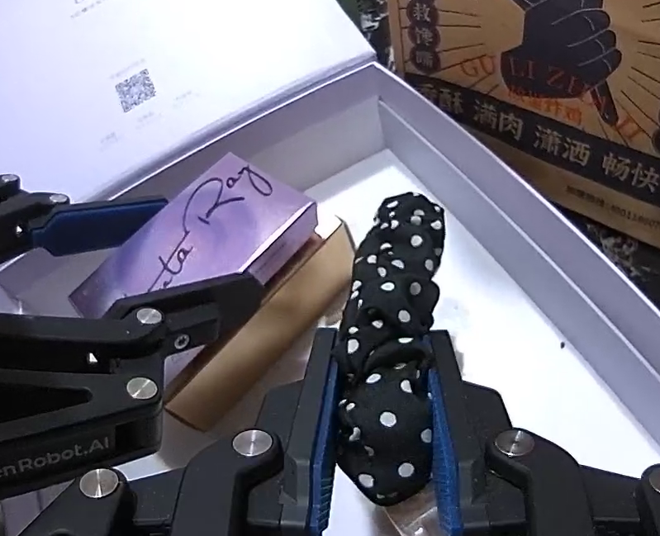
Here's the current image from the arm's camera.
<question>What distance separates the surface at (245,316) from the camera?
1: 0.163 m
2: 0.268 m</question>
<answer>1</answer>
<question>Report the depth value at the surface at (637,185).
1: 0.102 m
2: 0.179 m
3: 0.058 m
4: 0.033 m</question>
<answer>2</answer>
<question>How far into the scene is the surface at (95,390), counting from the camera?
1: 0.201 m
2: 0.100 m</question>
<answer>2</answer>
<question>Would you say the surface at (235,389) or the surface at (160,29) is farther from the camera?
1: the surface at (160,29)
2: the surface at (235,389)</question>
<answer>1</answer>
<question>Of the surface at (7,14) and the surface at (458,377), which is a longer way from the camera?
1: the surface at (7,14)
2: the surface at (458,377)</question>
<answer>1</answer>
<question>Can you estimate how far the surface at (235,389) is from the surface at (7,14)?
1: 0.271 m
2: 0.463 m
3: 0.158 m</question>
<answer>1</answer>
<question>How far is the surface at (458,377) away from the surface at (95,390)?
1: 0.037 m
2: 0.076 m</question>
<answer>2</answer>
